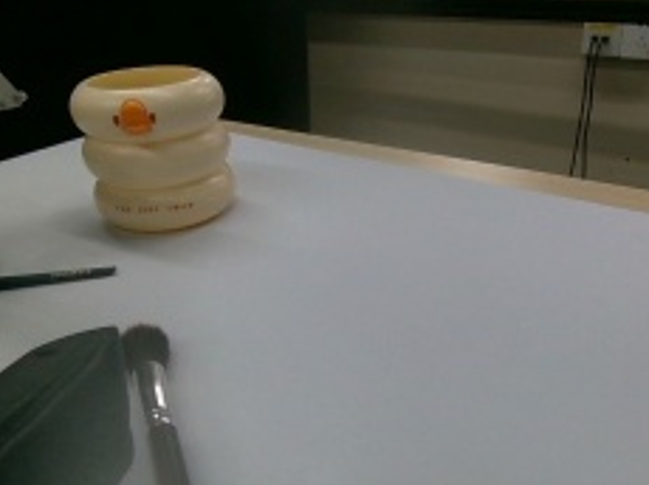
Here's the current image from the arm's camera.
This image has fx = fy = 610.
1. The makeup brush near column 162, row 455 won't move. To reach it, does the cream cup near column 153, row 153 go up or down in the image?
Down.
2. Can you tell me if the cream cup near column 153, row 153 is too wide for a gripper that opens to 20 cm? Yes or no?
No.
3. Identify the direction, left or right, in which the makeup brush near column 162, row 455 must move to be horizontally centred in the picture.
Right.
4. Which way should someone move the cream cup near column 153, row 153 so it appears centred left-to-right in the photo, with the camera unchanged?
Right.
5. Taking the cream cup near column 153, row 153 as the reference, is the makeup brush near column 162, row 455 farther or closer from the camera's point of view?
Closer.
